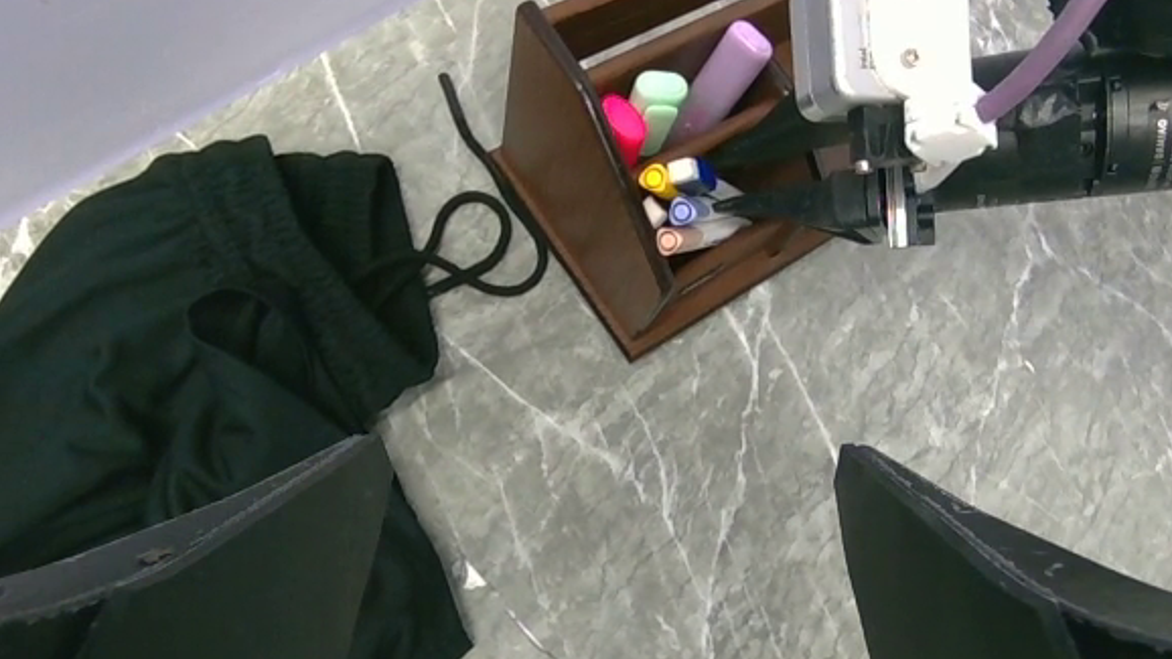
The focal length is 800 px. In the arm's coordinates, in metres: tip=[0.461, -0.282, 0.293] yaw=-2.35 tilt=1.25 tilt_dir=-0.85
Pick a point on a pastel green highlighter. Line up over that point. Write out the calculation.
Pastel green highlighter: at (660, 94)
Spot straight below the gripper: (515, 583)
Error right in the image: about 0.039 m
Error up in the image: about 0.195 m
Image right, in the arm's axes = (cos(yaw), sin(yaw)) = (cos(-2.35), sin(-2.35)) = (-0.703, -0.711)
Image up, in the arm's axes = (-sin(yaw), cos(yaw)) = (0.711, -0.703)
Move = error right * image right + error up * image up = 0.039 * (-0.703, -0.711) + 0.195 * (0.711, -0.703) = (0.111, -0.165) m
Target = tip + move = (0.461, -0.282) + (0.111, -0.165) = (0.572, -0.447) m
Distance to move = sqrt(0.111^2 + (-0.165)^2) = 0.199 m
Lined up before the move (within 0.02 m)? 0.199 >= 0.02, so no
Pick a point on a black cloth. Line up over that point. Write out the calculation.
Black cloth: at (213, 323)
Spot straight below the gripper: (515, 583)
Error right in the image: about -0.139 m
Error up in the image: about 0.096 m
Image right, in the arm's axes = (cos(yaw), sin(yaw)) = (cos(-2.35), sin(-2.35)) = (-0.703, -0.711)
Image up, in the arm's axes = (-sin(yaw), cos(yaw)) = (0.711, -0.703)
Move = error right * image right + error up * image up = -0.139 * (-0.703, -0.711) + 0.096 * (0.711, -0.703) = (0.166, 0.031) m
Target = tip + move = (0.461, -0.282) + (0.166, 0.031) = (0.627, -0.251) m
Distance to move = sqrt(0.166^2 + 0.031^2) = 0.169 m
Lined up before the move (within 0.02 m)? 0.169 >= 0.02, so no
